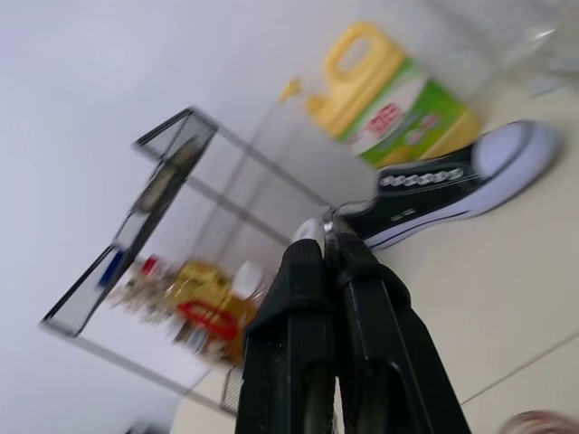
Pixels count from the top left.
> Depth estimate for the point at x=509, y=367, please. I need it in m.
0.283 metres
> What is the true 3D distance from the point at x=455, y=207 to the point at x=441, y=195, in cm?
2.0 centimetres
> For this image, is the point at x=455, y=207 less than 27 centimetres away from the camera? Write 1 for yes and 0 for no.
0
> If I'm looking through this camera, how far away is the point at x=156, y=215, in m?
0.446 metres
